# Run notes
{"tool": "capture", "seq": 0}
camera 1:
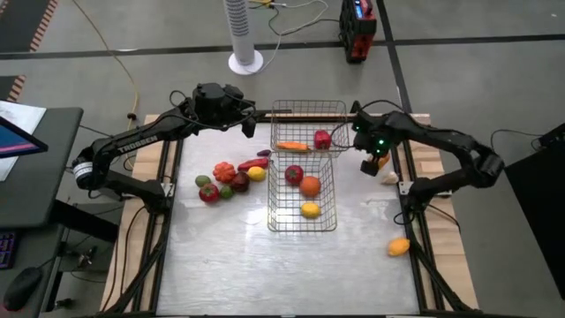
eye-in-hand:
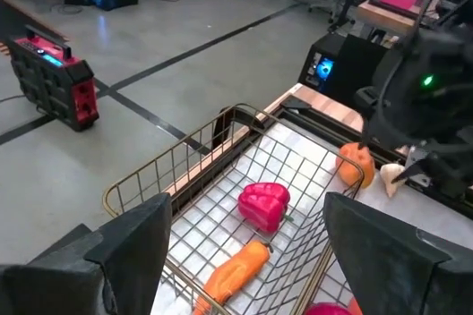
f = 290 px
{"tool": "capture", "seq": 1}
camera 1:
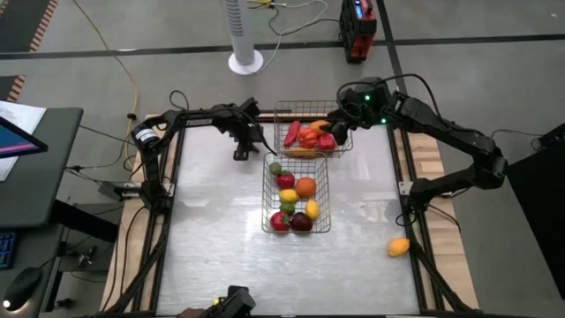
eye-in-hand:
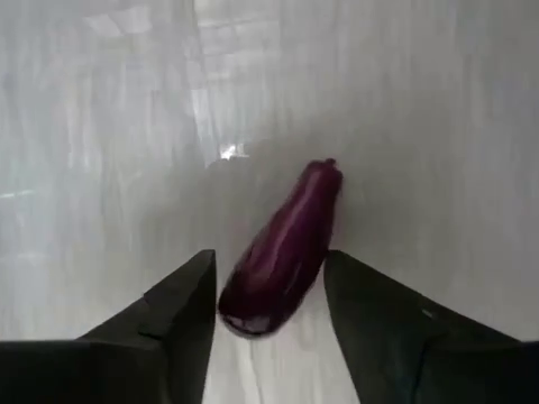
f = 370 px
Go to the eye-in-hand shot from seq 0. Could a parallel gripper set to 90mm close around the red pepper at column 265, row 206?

Yes

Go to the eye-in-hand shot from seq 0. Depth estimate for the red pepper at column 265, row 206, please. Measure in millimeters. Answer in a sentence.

The depth is 421mm.

